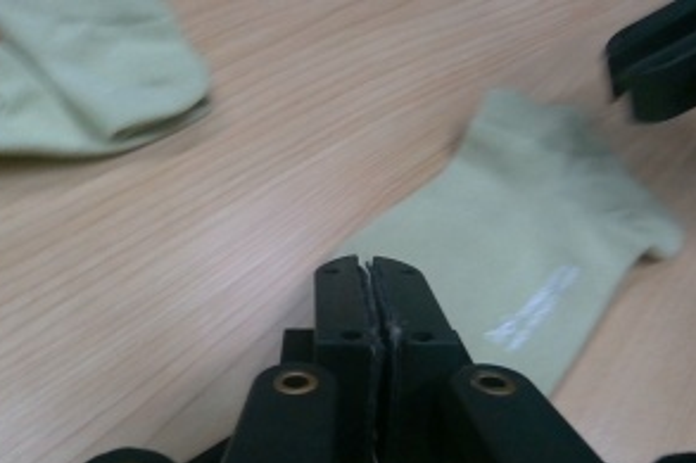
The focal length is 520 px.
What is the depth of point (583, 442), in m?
0.062
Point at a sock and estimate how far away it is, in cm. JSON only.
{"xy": [523, 231], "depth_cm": 19.4}
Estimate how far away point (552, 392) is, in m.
0.157
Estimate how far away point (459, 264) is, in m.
0.179
